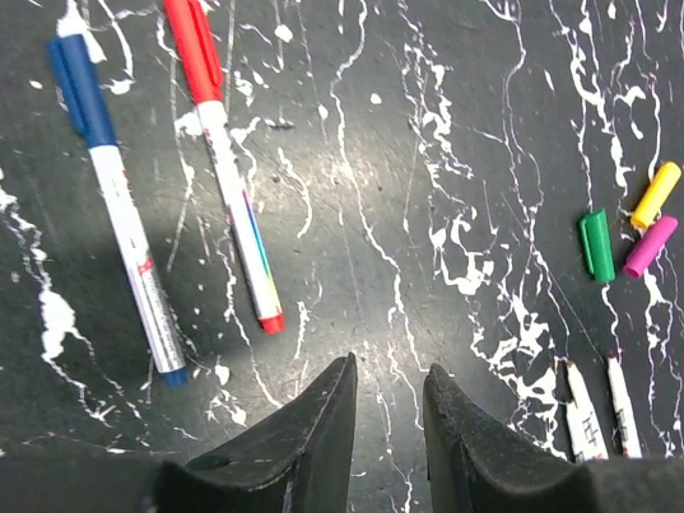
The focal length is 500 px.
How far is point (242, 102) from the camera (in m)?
0.214
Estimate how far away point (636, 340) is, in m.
0.318
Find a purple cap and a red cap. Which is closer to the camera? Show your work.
Purple cap: pixel (652, 242), depth ≈ 29.7 cm
Red cap: pixel (189, 45), depth ≈ 19.5 cm
Depths: 19.5 < 29.7
Closer to the camera: red cap
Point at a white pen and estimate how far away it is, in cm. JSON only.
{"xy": [629, 442], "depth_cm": 31.8}
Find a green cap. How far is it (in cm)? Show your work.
Location: (594, 225)
Edge pixels: (591, 212), (604, 281)
Size in pixels = √((604 − 591)² + (281 − 212)²) = 70 px
Real size ≈ 4.1 cm
Depth = focal length × real size / size in pixels = 500 × 4.1 / 70 = 29.3 cm
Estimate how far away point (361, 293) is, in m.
0.245
